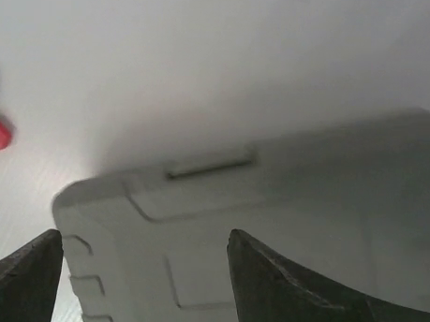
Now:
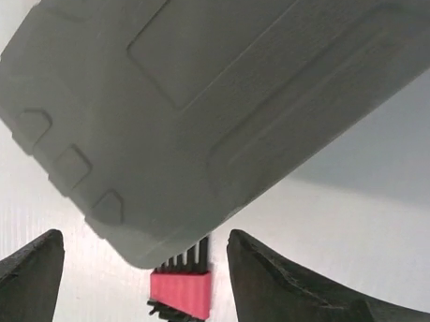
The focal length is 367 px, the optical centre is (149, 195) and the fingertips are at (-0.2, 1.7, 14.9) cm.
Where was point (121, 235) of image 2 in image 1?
out of view
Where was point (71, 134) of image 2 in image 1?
[101, 270]
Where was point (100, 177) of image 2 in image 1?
[107, 305]
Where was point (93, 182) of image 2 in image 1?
[100, 304]
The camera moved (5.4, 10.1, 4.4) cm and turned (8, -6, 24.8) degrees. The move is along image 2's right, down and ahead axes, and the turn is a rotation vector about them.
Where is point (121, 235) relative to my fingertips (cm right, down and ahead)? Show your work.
Same point in image 1: out of view, so can't triangulate
Depth ≈ 16.4 cm
Right of the camera = (x − centre x) × depth / focal length = (121 − 149) × 16.4 / 367 = -1.3 cm
Down from the camera = (y − centre y) × depth / focal length = (235 − 195) × 16.4 / 367 = 1.8 cm
Offset = (right, down, depth) − fingertips = (-1.3, 1.8, 16.4) − (-0.2, 1.7, 14.9) = (-1.1, 0.1, 1.5) cm
Between the fingers? maybe
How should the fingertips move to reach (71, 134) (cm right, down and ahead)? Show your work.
Same point in image 1: (101, 270)
Lens distortion: small
With the camera's turn undone = (101, 270) rotated by (-8, 6, -24.8) degrees = (186, 329)
Shift in y = 329 − 134 = 195 px
Pixels from centre = 329 − 195 = 134 px
Depth = (focal length × move down − pixels from centre × move ahead) / shift = (367 × 10.1 − 134 × 4.4) / 195 = (3706.7 − 589.6) / 195 = 3117.1 / 195 = 16.0 cm
Right of the camera = (x − centre x) × depth / focal length = (71 − 149) × 16.0 / 367 = -3.4 cm
Down from the camera = (y − centre y) × depth / focal length = (134 − 195) × 16.0 / 367 = -2.7 cm
Offset = (right, down, depth) − fingertips = (-3.4, -2.7, 16.0) − (-0.2, 1.7, 14.9) = (-3.2, -4.4, 1.1) cm
Between the fingers? no
